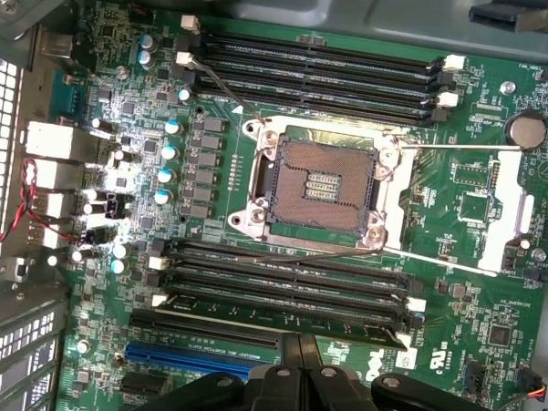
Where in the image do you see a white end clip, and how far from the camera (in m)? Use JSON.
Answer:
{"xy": [417, 304], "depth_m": 0.200}

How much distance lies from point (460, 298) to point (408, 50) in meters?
0.152

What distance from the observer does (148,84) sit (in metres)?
0.218

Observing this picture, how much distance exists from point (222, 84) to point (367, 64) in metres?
0.086

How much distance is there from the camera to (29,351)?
0.191 meters

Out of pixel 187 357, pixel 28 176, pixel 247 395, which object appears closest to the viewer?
pixel 247 395

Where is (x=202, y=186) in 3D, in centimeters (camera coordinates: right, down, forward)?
(-4.3, -1.2, 21.8)

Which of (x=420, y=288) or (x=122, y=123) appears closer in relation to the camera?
(x=420, y=288)

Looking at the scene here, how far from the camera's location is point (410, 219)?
0.217 meters

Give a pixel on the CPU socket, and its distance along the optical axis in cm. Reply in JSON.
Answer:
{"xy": [322, 186], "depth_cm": 21.6}

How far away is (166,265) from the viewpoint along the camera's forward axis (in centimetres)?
20.6

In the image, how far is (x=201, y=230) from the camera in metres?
0.219

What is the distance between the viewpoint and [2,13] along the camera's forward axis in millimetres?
153

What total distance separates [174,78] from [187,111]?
2.1 cm

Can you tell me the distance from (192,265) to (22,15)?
14.9 cm

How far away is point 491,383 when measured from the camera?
0.714 ft

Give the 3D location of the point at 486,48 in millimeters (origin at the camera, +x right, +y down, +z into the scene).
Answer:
(123, -91, 207)

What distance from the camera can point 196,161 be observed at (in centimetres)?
21.7

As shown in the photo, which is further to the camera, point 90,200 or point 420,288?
point 90,200
